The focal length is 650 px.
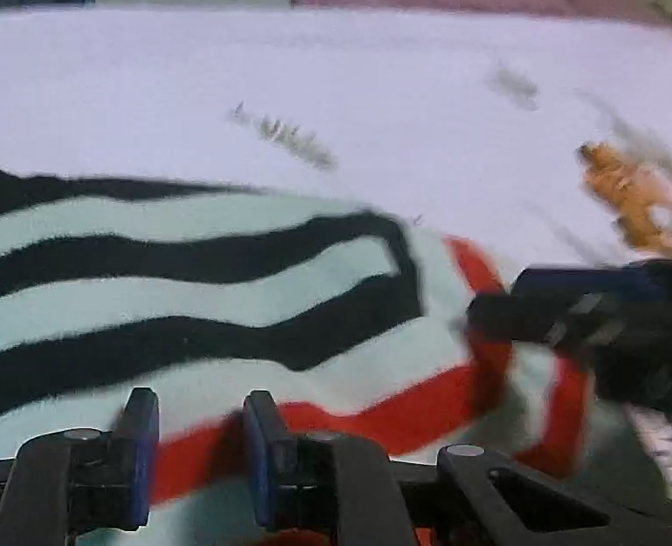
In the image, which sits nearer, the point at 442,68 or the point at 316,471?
the point at 316,471

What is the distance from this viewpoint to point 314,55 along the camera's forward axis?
40.2 centimetres

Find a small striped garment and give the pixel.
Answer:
(161, 293)

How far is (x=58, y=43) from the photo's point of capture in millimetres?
329

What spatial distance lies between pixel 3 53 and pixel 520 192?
11.91 inches

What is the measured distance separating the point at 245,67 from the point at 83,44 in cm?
9.6

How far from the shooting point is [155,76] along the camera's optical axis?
33.3cm

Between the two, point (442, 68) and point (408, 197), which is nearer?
point (408, 197)

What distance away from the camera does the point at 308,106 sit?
355 mm

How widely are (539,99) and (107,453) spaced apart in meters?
0.448

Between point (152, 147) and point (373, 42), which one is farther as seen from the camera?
point (373, 42)

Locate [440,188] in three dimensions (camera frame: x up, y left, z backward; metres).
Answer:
(0.044, -0.056, -0.340)

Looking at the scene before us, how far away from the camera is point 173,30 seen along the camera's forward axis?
0.375m

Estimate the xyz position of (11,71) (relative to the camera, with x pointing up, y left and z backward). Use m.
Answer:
(0.107, 0.167, -0.299)

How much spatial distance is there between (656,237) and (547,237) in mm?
104

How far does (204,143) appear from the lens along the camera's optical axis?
0.993 ft

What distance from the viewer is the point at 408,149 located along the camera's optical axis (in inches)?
14.05

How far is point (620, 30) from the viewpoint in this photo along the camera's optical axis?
0.658m
